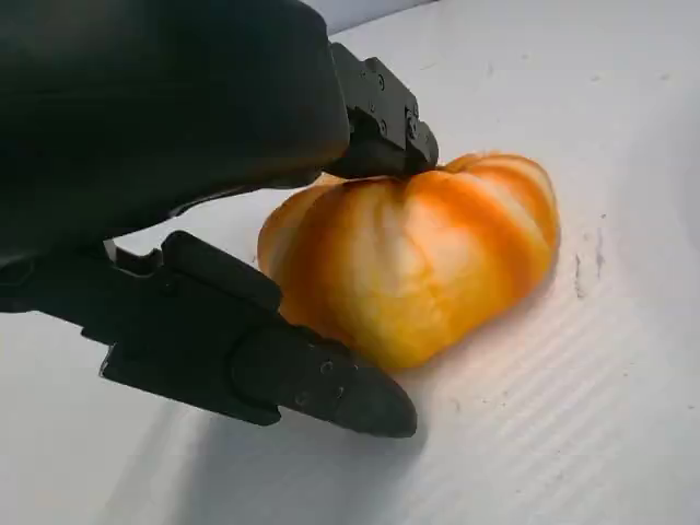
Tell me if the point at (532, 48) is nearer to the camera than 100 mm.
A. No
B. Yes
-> A.
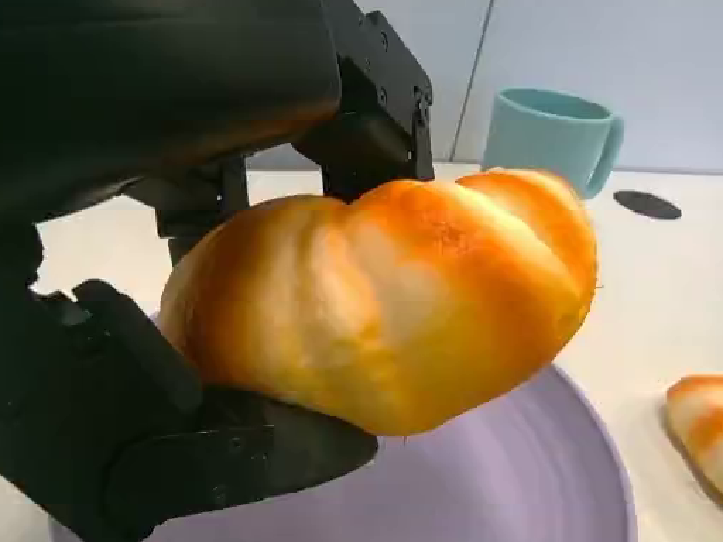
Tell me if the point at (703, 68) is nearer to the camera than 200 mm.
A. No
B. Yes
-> A.
